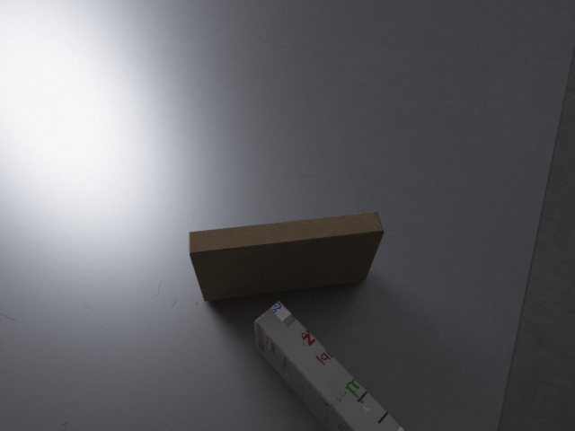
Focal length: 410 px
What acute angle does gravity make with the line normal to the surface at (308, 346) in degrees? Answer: 0
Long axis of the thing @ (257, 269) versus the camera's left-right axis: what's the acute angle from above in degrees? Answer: 9
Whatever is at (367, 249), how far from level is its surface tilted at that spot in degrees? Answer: 90
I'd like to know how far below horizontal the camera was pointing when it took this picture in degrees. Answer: 53
